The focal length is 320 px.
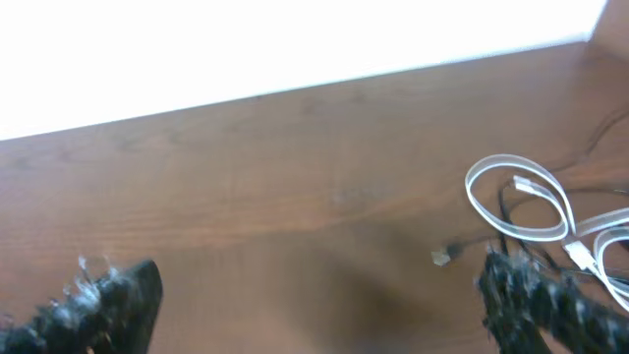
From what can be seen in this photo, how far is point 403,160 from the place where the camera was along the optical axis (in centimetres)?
43.0

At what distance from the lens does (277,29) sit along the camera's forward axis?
55.0cm

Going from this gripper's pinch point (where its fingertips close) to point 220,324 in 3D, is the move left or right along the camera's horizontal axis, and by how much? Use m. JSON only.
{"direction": "left", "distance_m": 0.086}

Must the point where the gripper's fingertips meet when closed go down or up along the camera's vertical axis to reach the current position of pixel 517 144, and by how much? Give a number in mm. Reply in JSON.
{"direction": "up", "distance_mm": 77}

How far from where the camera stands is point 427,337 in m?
0.267

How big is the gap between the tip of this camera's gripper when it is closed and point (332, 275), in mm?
237

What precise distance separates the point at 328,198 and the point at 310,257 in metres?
0.086

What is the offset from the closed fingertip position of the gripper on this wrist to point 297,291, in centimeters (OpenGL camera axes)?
(-1.4, -7.9, -21.9)

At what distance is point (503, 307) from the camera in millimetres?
83

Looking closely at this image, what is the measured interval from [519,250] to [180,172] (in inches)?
17.33

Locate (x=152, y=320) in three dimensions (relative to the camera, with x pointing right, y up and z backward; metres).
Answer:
(-0.046, -0.041, -0.091)

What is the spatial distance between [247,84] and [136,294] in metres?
0.568

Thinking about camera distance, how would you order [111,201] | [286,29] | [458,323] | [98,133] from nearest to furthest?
[458,323]
[111,201]
[286,29]
[98,133]

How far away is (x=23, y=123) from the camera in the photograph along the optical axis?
617 mm

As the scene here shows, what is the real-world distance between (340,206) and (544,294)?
317 millimetres

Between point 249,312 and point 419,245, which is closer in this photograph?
point 249,312

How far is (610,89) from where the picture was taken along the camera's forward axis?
1.576ft

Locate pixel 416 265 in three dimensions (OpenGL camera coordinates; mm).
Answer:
(104, -90, -316)

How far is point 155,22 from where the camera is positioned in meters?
0.526

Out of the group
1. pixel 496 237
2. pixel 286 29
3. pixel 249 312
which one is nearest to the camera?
pixel 249 312

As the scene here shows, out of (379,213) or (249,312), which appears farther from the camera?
(379,213)

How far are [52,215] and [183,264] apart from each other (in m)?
0.241

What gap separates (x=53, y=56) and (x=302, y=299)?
0.595 m

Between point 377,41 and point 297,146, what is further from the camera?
point 377,41

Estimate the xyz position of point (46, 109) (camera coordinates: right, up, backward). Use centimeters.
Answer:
(-50.7, 12.6, -60.4)

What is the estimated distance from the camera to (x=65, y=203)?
0.459 metres

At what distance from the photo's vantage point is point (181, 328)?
0.988 feet
